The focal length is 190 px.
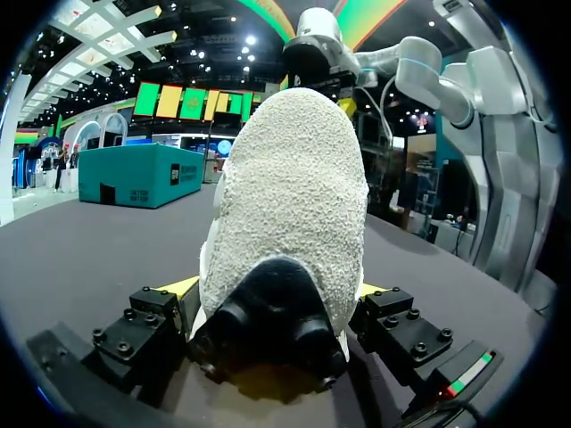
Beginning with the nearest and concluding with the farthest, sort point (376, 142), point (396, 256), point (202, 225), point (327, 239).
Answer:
point (327, 239), point (396, 256), point (202, 225), point (376, 142)

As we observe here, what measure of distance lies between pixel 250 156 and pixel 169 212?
337 millimetres

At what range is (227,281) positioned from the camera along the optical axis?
63mm

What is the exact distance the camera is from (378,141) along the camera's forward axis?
8.018ft

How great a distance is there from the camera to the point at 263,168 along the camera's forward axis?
7.1cm

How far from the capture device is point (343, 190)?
6.9 centimetres

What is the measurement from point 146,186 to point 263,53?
582.2 centimetres

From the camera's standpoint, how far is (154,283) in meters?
0.126

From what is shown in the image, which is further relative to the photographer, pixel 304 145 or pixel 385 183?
pixel 385 183

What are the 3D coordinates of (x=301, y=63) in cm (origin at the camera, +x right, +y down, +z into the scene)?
(3.5, -24.5, 23.6)

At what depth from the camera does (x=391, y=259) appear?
0.238 m

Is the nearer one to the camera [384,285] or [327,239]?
[327,239]

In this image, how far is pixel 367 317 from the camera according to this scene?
0.072 meters

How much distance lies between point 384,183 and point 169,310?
311.3 cm

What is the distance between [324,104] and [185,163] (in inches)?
20.21

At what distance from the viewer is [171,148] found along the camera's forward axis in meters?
0.382

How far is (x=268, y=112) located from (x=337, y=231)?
0.187 ft

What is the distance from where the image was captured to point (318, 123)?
7.3 centimetres

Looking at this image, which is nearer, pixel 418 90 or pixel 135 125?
pixel 418 90

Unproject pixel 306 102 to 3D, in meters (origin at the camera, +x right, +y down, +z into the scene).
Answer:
(0.012, -0.050, 0.074)

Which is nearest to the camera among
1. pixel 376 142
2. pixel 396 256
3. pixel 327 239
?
pixel 327 239

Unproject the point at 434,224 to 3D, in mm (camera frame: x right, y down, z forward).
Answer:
(1012, 69, 932)

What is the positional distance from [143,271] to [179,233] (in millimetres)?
113
